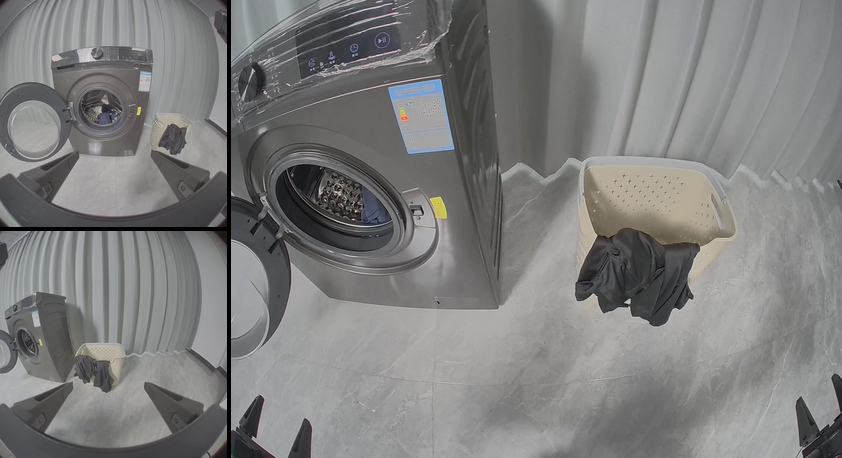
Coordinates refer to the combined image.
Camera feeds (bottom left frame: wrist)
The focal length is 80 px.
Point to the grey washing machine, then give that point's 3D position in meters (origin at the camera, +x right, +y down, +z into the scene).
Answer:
[50,334], at (-0.489, -0.077, 0.478)

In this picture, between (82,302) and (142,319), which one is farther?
(142,319)

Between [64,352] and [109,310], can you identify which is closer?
[64,352]

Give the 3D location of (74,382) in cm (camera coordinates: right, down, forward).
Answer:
(-40.7, 39.7, 69.3)

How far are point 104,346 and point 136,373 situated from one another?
49.6 centimetres

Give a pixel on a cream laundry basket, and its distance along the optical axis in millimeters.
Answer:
[112,350], 779 millimeters

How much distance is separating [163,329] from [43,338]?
1.45 m

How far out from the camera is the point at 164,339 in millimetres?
1148

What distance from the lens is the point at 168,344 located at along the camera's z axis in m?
1.17

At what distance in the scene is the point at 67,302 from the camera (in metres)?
0.76

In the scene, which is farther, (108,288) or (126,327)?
(126,327)

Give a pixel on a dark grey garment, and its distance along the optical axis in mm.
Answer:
[93, 370], 514 mm

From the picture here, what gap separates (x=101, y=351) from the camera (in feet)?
2.55

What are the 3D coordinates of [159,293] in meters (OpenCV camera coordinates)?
(0.619, -0.674, 0.831)

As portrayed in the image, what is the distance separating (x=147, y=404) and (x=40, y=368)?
3.421 ft

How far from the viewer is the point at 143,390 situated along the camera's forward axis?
644mm

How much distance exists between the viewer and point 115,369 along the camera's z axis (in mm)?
586

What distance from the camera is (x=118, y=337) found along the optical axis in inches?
40.98

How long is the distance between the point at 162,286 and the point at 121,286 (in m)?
0.57

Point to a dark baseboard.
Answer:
(209,366)

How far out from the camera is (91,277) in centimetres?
72.4
